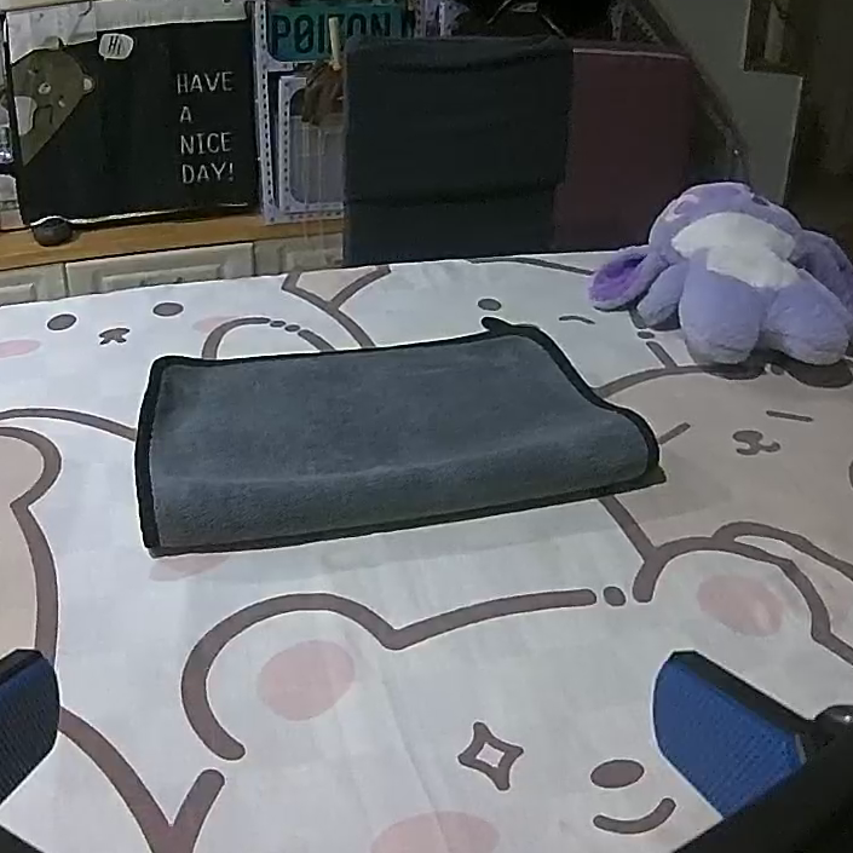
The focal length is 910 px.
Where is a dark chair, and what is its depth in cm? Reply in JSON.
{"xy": [456, 148], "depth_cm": 134.6}
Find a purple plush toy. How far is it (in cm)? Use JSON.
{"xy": [741, 281], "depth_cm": 63.0}
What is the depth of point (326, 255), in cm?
229.6
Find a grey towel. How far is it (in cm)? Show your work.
Location: (378, 444)
Endpoints: (134, 462), (616, 406)
Size in the image = sqrt((616 - 134)^2 + (462 - 406)^2) = 485 px
Real size ≈ 29.5 cm
Depth = focal length * real size / size in the image = 910 * 29.5 / 485 = 55.4 cm
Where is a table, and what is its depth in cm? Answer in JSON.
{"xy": [480, 656], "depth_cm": 41.2}
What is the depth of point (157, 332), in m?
0.678
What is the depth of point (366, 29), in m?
2.022
